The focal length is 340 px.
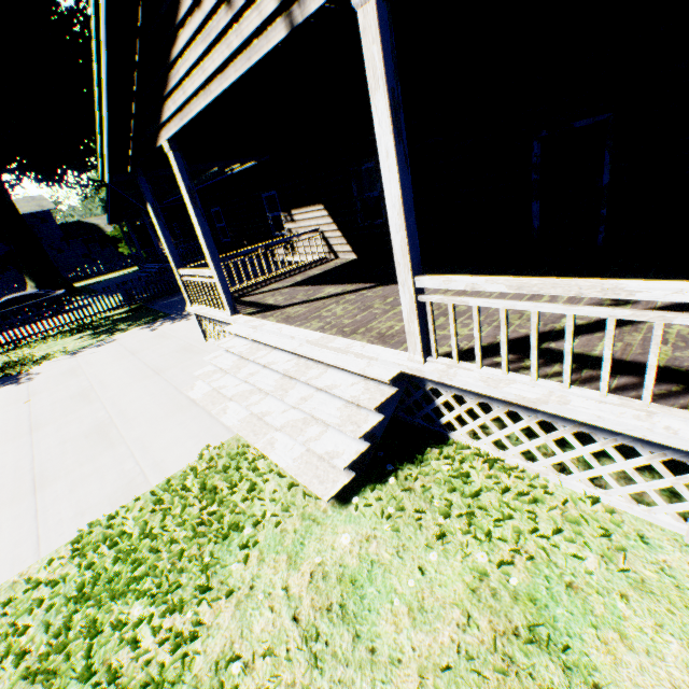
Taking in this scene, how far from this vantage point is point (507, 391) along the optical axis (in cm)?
317

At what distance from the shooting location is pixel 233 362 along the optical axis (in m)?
6.48

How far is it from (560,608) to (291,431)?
10.2 ft

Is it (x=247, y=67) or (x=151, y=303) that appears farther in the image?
(x=151, y=303)

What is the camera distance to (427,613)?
2648mm

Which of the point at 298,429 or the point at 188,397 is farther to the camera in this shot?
the point at 188,397

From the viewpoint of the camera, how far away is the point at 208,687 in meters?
2.52

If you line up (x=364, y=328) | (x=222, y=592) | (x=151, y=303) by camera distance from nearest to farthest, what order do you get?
(x=222, y=592), (x=364, y=328), (x=151, y=303)

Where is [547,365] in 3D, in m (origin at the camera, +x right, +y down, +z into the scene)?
(2.09, 0.22, 3.55)

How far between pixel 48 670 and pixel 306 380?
349cm

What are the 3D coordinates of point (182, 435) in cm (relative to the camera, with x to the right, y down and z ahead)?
(-265, 149, 564)

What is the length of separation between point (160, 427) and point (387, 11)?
20.7 feet

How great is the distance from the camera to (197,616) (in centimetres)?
299

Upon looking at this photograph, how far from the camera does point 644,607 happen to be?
2404mm

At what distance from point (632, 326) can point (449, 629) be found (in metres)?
3.63

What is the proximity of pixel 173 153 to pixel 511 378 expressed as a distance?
6.77 m

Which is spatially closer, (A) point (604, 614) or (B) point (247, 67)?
(A) point (604, 614)

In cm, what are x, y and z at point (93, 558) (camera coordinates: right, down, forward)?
(-274, 233, 376)

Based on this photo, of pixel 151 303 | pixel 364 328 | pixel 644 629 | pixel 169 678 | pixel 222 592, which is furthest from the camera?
pixel 151 303

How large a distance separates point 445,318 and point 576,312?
8.51 feet

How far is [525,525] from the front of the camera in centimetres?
310

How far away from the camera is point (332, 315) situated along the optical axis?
253 inches

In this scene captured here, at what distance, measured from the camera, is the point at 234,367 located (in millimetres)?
6242
